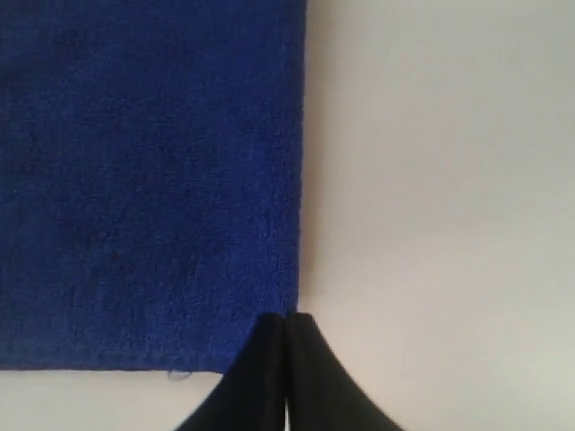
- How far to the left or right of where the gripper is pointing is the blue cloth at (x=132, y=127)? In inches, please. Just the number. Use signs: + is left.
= +1.9
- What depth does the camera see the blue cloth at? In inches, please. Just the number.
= 6.3
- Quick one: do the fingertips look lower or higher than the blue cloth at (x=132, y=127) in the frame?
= lower
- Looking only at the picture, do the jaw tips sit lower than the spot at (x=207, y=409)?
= no
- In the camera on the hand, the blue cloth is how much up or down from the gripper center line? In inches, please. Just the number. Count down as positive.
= -1.7
